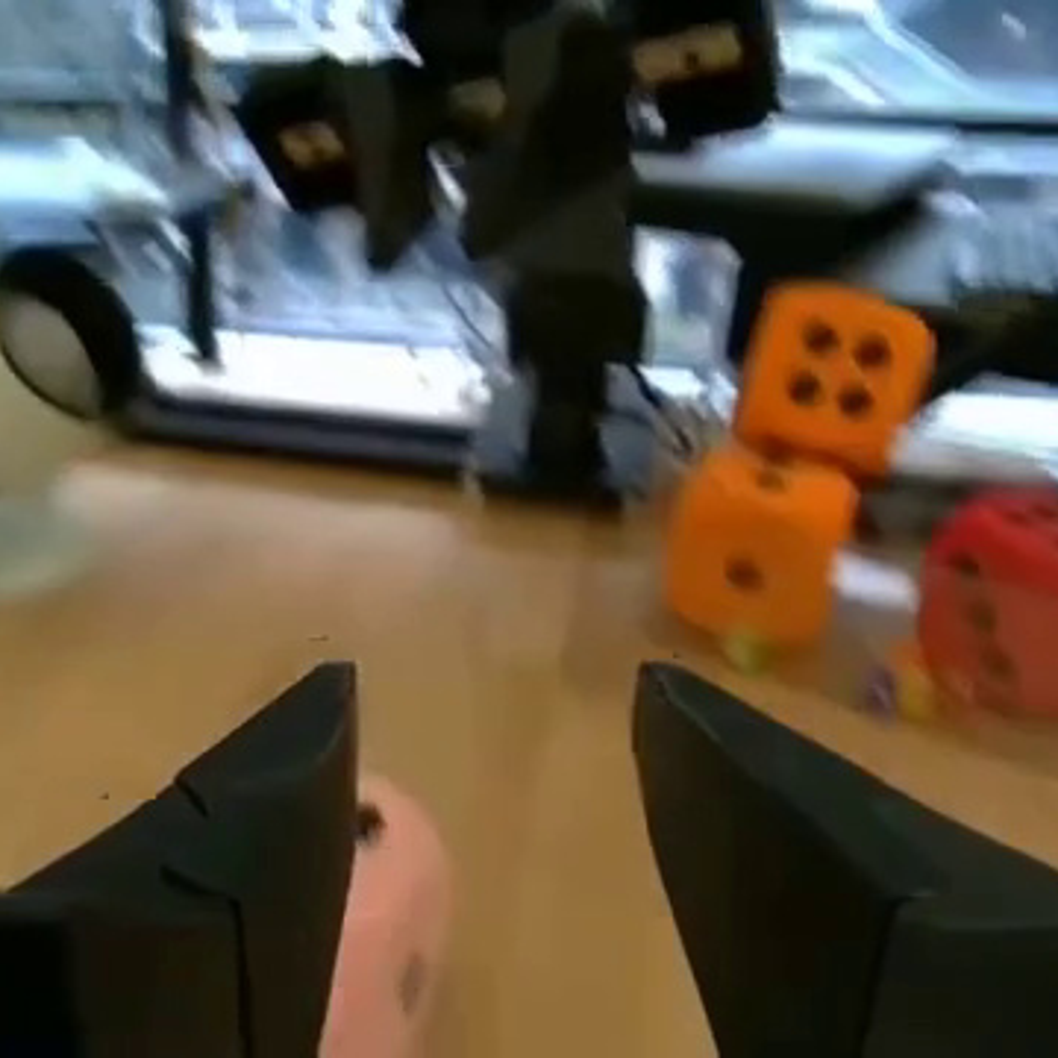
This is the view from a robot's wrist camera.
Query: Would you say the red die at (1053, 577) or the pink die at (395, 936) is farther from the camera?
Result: That would be the red die.
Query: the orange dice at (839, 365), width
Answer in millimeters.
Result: It measures about 88 mm.
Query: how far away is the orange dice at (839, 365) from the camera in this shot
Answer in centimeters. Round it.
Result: I'd say 49 cm.
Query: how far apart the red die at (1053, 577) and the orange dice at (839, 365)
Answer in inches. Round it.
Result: Estimated: 6 in.
